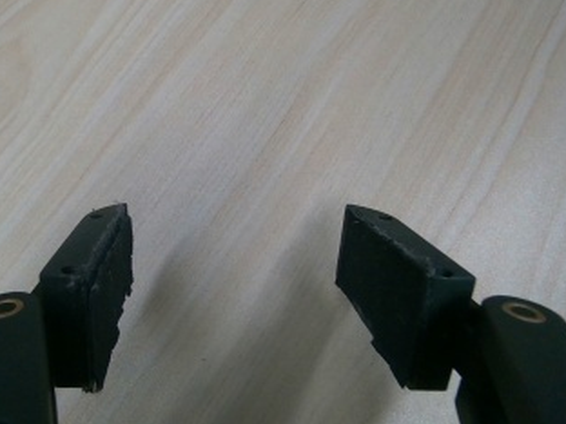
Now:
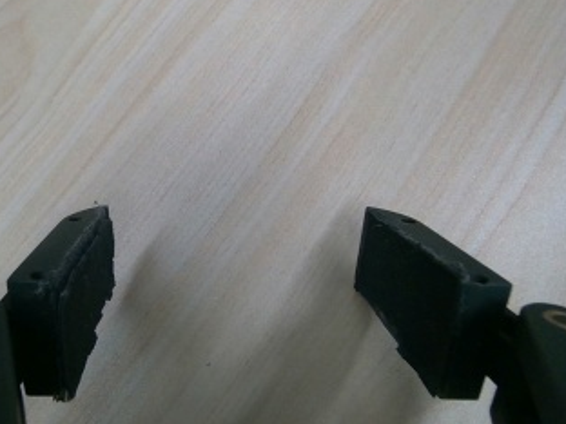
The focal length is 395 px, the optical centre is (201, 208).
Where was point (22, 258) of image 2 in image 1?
[24, 264]
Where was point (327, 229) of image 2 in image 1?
[311, 229]
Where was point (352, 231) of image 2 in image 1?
[334, 230]
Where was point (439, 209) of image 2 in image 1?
[414, 208]
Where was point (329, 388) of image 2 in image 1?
[317, 378]
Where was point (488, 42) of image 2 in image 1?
[454, 55]
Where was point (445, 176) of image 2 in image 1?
[418, 178]
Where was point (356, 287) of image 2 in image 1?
[337, 283]
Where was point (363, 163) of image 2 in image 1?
[343, 168]
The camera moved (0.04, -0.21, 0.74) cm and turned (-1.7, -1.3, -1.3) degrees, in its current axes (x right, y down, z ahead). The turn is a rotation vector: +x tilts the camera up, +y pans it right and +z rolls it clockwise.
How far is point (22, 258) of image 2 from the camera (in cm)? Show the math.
Match in image 1: (24, 264)
Lens distortion: small
Corrected for the turn = (24, 264) rotated by (1.7, 1.3, 1.3) degrees = (34, 248)
Shift in x = 34 − 22 = 12 px
Pixels from centre = 34 − 201 = -167 px
Depth = (focal length × move right − pixels from centre × move ahead) / shift = (395 × 0.04 − (-167) × 0.74) / 12 = (15.8 − (-123.58)) / 12 = 139.38 / 12 = 11.6 cm
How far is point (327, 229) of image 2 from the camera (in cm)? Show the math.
Match in image 1: (311, 229)
Lens distortion: small
Corrected for the turn = (311, 229) rotated by (1.7, 1.3, 1.3) degrees = (320, 220)
Shift in y = 220 − 229 = -9 px, too small to triangulate
Depth ≈ 11.3 cm
